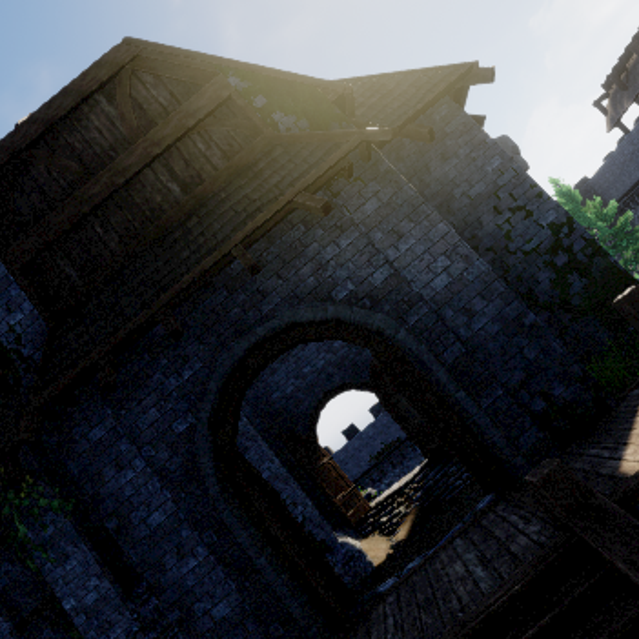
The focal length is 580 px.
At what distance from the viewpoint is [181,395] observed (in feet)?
27.1

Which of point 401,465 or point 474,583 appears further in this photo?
point 401,465

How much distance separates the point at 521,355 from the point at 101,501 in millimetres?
6132

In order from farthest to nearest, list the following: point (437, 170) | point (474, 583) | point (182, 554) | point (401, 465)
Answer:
point (401, 465) → point (437, 170) → point (182, 554) → point (474, 583)

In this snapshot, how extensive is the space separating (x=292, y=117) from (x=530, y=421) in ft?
18.2

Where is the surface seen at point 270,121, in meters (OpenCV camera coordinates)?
(-0.76, -3.01, 8.86)

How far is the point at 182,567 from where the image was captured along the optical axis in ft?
25.5

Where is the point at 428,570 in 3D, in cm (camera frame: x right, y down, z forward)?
(135, 313, 727)

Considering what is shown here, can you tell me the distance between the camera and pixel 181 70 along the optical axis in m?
9.24

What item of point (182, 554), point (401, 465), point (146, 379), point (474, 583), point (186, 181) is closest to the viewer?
point (474, 583)

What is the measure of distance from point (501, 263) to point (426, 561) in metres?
5.90

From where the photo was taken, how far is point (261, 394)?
778 inches

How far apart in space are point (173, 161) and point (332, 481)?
12.3m

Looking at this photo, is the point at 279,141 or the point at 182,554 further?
the point at 279,141

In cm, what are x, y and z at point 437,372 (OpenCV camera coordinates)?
(154, 69, 772)

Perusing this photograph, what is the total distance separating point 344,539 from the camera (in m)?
16.1

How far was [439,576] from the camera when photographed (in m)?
6.74

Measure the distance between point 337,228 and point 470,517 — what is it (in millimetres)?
4458

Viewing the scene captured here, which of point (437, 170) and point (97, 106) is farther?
point (437, 170)

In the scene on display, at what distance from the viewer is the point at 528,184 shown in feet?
37.5

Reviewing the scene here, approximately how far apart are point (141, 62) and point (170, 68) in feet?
1.67

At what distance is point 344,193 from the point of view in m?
8.53

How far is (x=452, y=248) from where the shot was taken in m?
8.23
